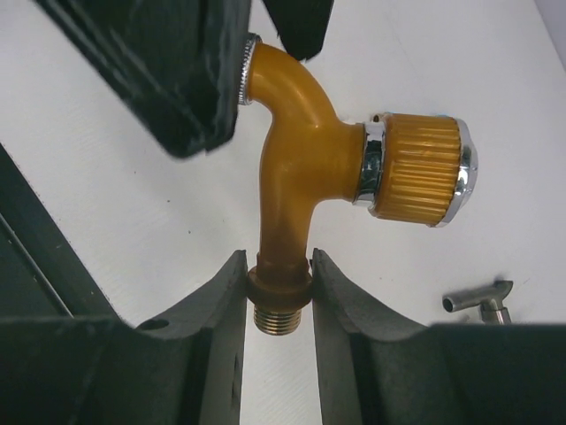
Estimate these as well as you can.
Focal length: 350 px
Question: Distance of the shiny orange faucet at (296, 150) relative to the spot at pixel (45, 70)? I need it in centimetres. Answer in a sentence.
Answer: distance from the spot at pixel (45, 70) to the shiny orange faucet at (296, 150) is roughly 32.5 cm

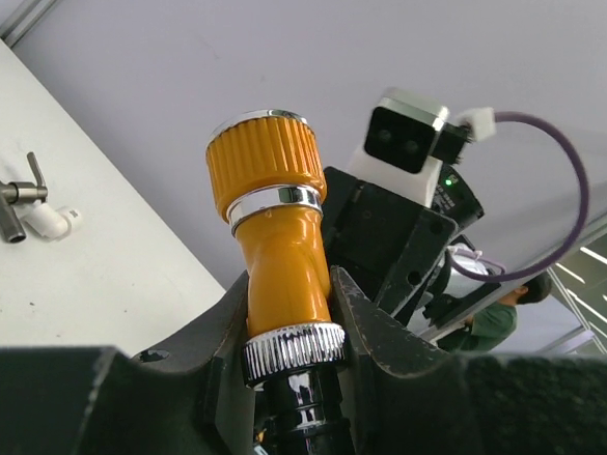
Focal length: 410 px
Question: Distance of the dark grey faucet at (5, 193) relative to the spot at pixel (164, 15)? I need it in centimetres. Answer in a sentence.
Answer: distance from the spot at pixel (164, 15) to the dark grey faucet at (5, 193) is roughly 45.9 cm

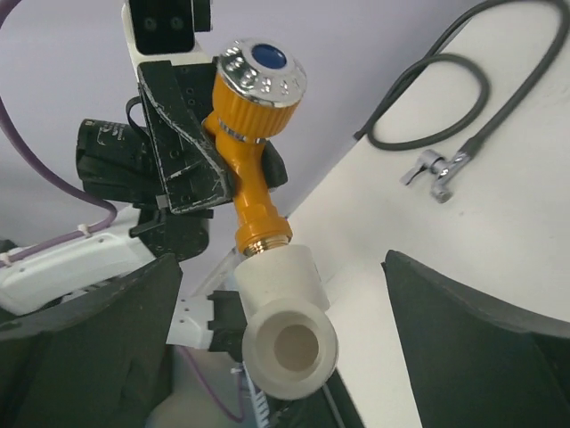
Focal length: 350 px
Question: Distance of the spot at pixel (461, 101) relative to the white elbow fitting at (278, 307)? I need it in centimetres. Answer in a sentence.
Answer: distance from the white elbow fitting at (278, 307) to the spot at pixel (461, 101) is roughly 55.6 cm

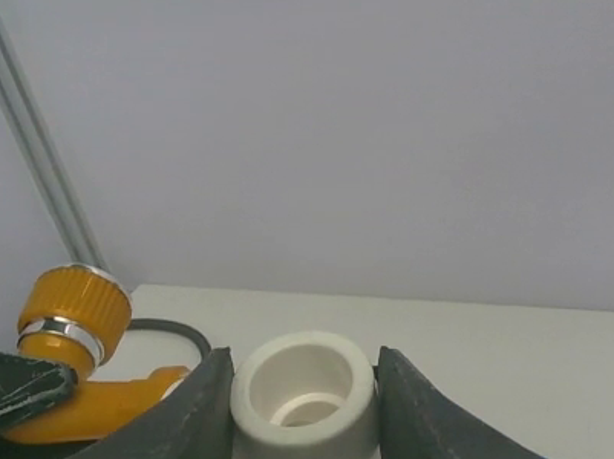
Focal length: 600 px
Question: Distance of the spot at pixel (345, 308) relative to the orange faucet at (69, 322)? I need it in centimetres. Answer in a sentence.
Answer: distance from the orange faucet at (69, 322) to the spot at pixel (345, 308) is roughly 52.3 cm

